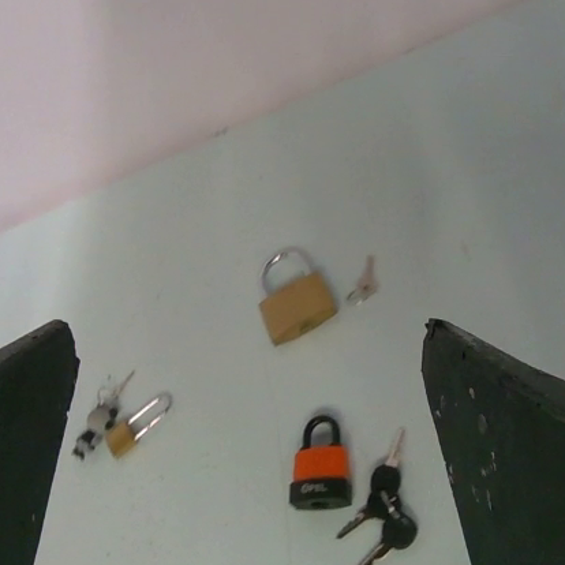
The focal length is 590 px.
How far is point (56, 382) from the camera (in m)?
0.134
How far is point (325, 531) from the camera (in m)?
0.432
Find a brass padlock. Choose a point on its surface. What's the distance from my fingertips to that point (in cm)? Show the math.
Where the fingertips would meet: pixel (248, 334), depth ≈ 14.9 cm
Brass padlock: pixel (295, 306), depth ≈ 54.8 cm
Forward = object depth − fingertip depth = 54.8 − 14.9 = 39.9 cm
Right of the fingertips ≈ 4.2 cm
Down from the fingertips ≈ 1.9 cm
Total distance = √(forward² + right² + down²) = √(39.9² + 4.2² + 1.9²) = 40.2 cm
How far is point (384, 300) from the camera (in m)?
0.523
